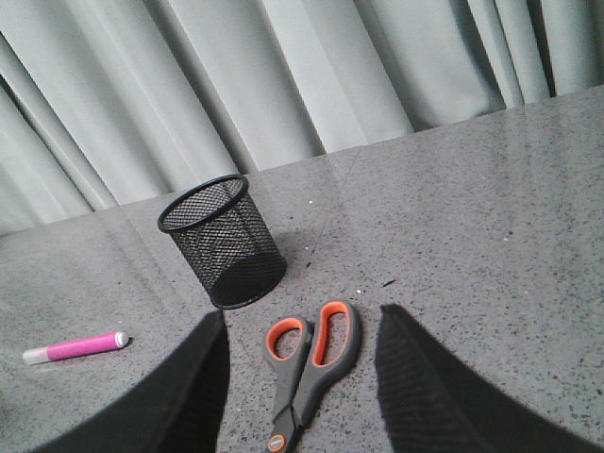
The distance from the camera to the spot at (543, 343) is 271 mm.
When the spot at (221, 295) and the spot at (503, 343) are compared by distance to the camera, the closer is the spot at (503, 343).
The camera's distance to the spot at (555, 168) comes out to 421 mm.
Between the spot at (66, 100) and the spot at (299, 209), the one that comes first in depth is the spot at (299, 209).
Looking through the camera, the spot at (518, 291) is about 312 mm away.
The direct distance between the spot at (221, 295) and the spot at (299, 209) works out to 168 mm.
